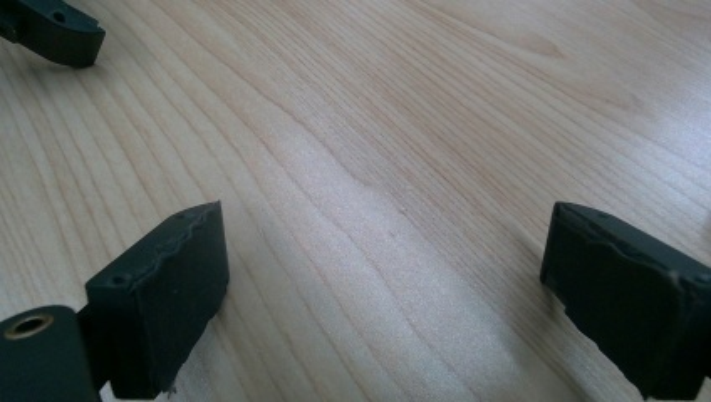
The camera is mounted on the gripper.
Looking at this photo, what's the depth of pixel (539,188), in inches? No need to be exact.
4
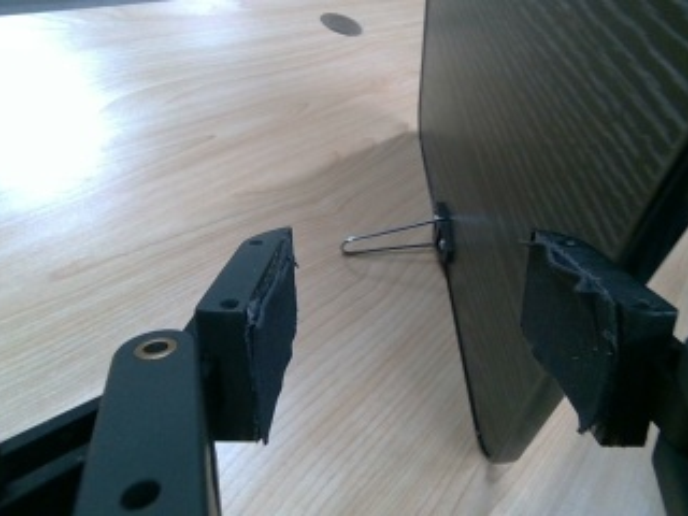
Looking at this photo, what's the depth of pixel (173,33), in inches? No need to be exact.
17
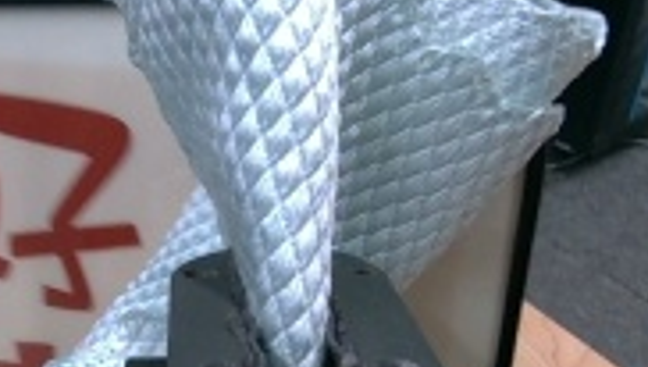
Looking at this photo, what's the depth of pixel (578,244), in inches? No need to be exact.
58
